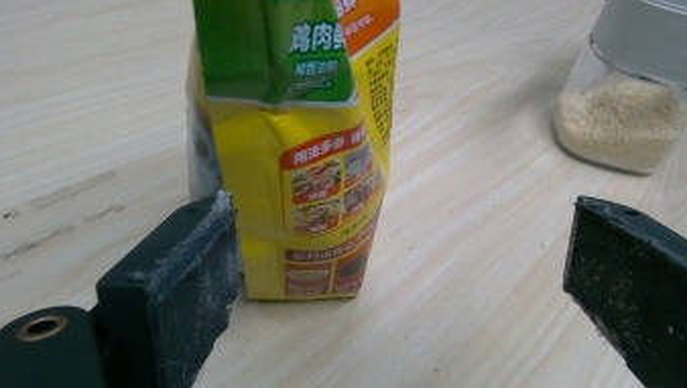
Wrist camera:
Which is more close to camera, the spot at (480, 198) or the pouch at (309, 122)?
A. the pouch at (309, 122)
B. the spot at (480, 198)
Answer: A. the pouch at (309, 122)
